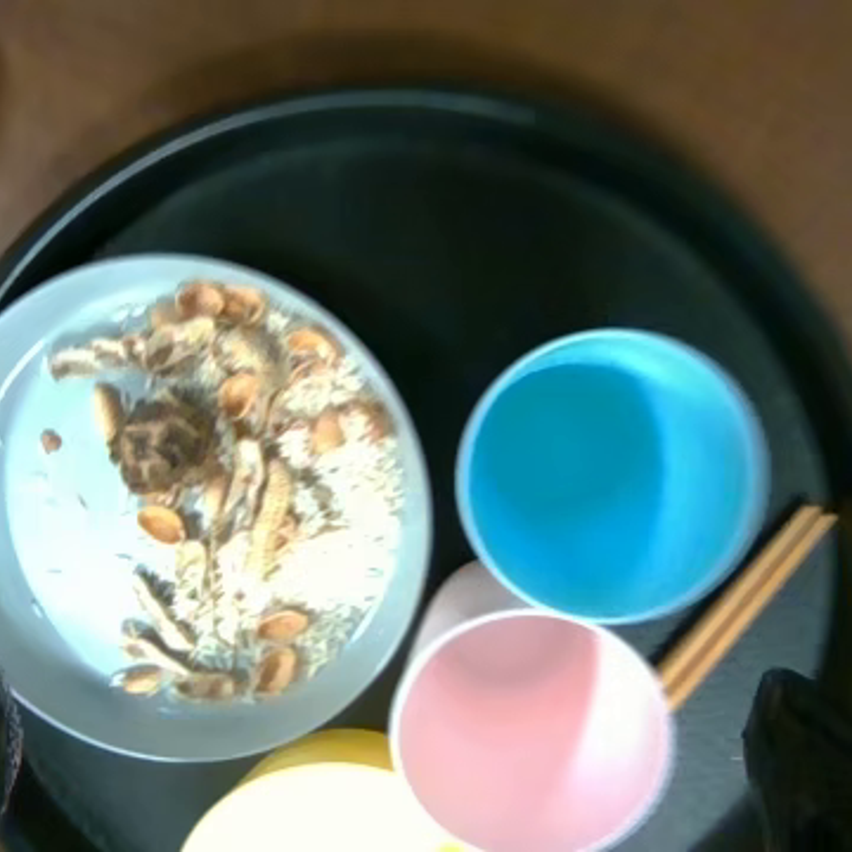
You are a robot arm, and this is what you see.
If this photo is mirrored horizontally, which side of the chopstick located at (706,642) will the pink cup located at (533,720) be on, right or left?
Right.
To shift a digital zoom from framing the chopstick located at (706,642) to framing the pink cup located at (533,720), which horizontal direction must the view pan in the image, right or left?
Left.
